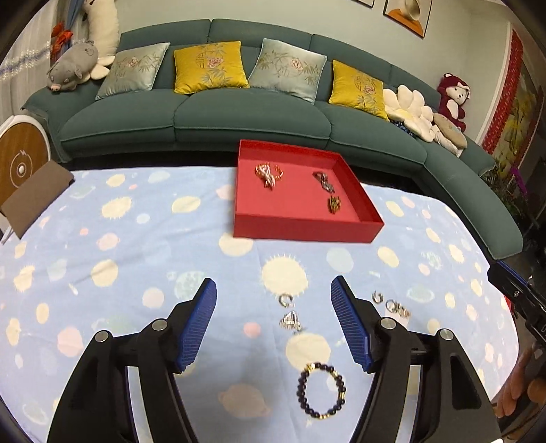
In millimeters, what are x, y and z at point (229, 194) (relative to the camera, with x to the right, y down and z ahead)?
(-78, -49, 379)

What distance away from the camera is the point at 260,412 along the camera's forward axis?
5.98 inches

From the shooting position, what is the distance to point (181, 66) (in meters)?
0.913

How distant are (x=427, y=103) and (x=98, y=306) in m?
2.366

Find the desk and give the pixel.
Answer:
(134, 237)

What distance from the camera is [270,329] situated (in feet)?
0.739

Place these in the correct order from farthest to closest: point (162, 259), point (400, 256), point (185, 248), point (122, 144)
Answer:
point (122, 144) > point (400, 256) > point (185, 248) > point (162, 259)

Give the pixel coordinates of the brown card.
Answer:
[37, 196]

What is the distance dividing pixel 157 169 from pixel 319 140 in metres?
0.747

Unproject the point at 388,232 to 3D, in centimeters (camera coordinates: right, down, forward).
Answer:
(22.9, 2.1, 38.6)

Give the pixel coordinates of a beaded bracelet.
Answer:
[322, 390]

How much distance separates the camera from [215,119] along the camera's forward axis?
0.804 metres

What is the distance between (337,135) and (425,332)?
897 mm

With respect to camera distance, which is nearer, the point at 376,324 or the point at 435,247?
the point at 376,324

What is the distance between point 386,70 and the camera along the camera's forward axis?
1.239 metres

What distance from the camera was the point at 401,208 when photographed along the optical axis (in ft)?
1.516

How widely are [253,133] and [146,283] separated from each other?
775mm

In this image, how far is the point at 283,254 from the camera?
30.5 cm

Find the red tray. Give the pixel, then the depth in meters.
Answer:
(304, 229), 0.309 meters

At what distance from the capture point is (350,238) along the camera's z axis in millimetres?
338

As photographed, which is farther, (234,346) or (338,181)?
(338,181)
